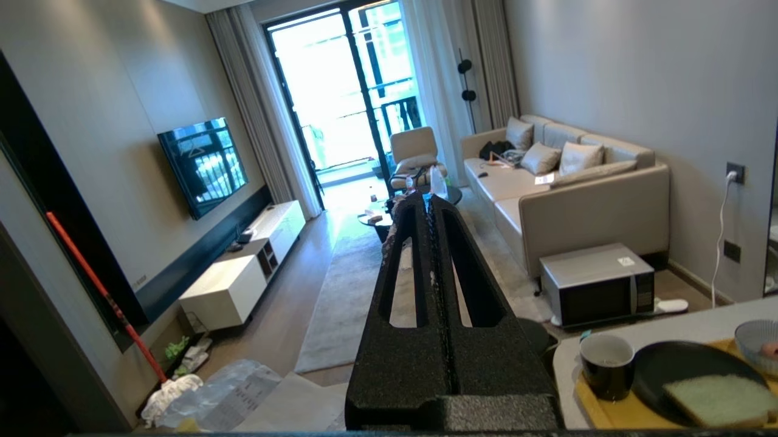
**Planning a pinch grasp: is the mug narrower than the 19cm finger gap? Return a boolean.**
true

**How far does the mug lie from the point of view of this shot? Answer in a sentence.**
I'd say 75.4cm.

